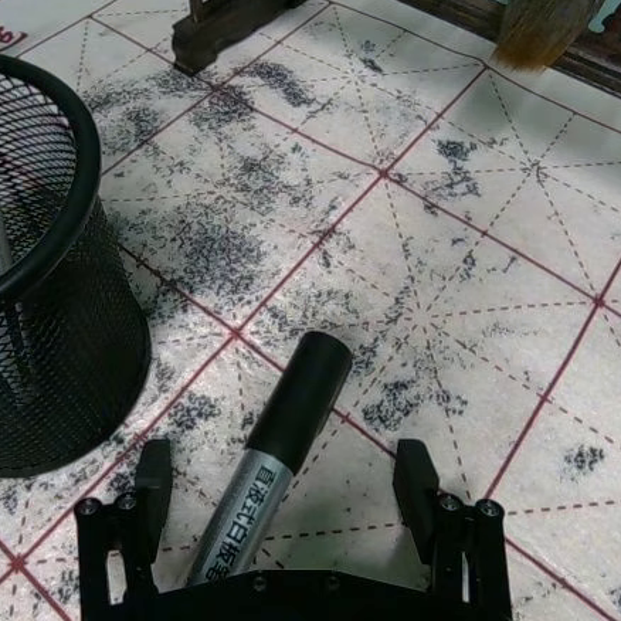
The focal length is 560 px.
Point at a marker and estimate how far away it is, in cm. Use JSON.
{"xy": [294, 416], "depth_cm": 17.4}
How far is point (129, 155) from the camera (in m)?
0.26
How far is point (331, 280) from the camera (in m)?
0.22
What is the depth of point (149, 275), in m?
0.22
